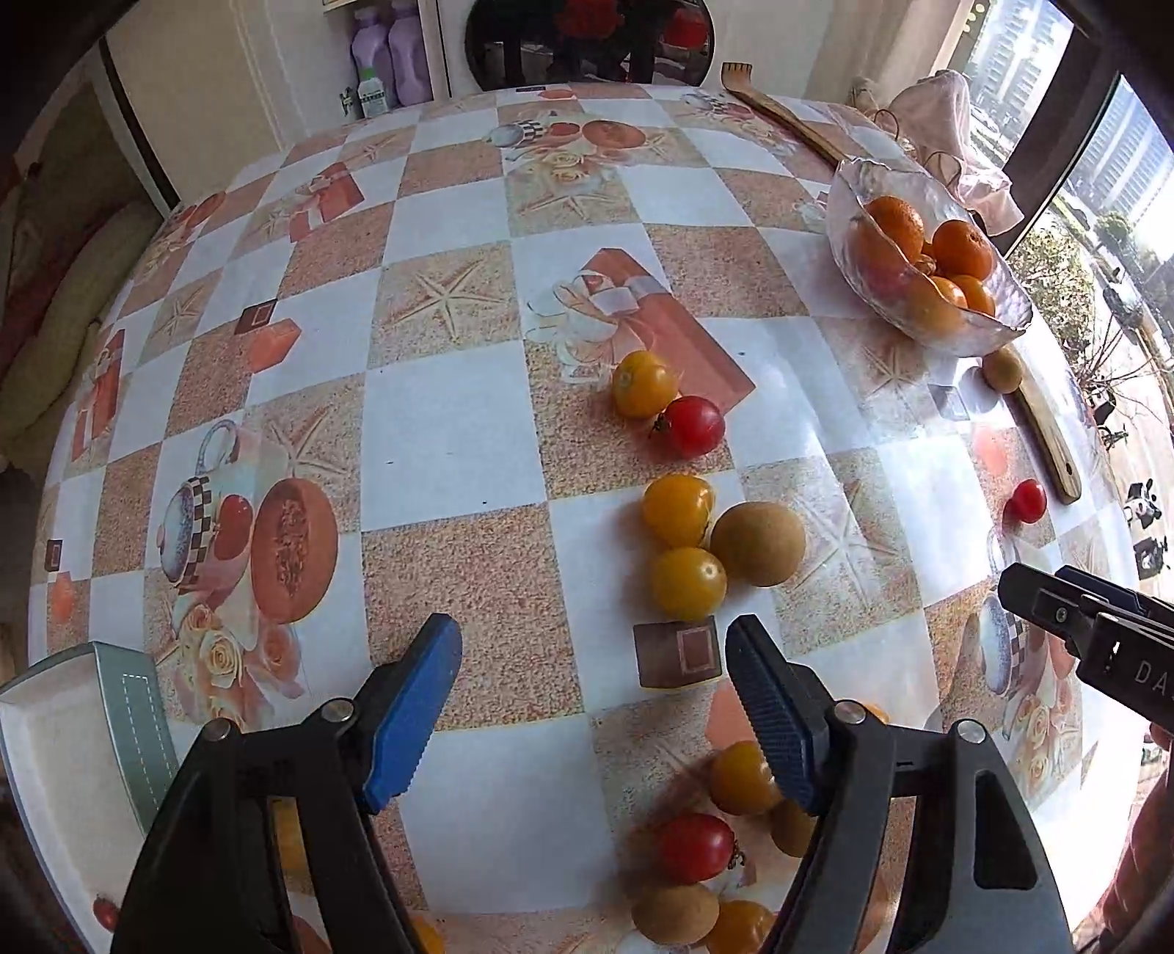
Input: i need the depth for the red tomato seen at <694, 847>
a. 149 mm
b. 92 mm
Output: b.
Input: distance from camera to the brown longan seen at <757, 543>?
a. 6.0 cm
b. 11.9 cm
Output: b.
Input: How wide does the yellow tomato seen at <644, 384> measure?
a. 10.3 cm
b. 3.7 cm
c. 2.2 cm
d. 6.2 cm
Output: c.
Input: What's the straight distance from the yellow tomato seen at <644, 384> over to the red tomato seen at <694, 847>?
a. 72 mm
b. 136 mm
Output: b.
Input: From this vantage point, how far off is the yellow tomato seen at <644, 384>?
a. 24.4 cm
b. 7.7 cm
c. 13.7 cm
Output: c.
